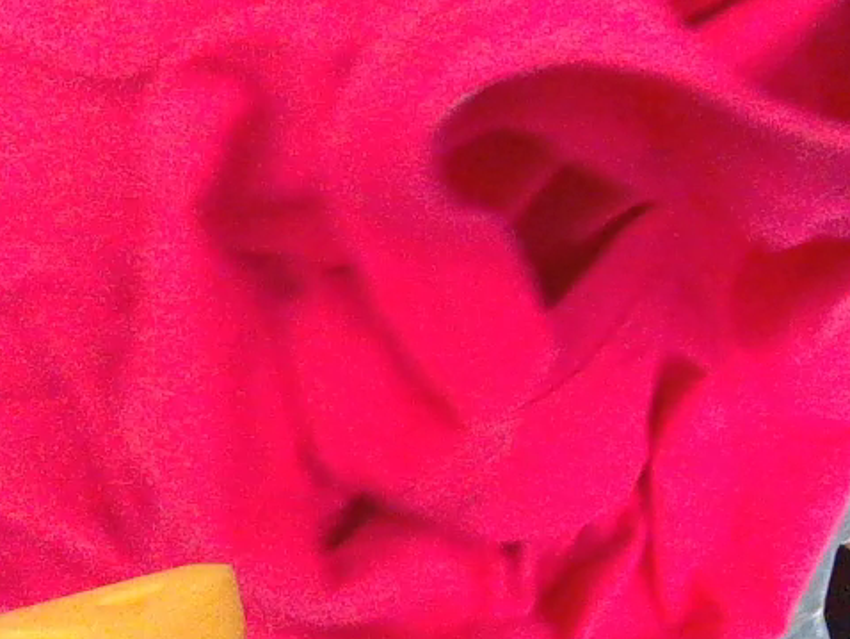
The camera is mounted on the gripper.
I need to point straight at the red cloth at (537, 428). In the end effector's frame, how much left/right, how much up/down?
1 millimeter right / 39 millimeters down

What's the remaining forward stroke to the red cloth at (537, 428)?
92 millimeters

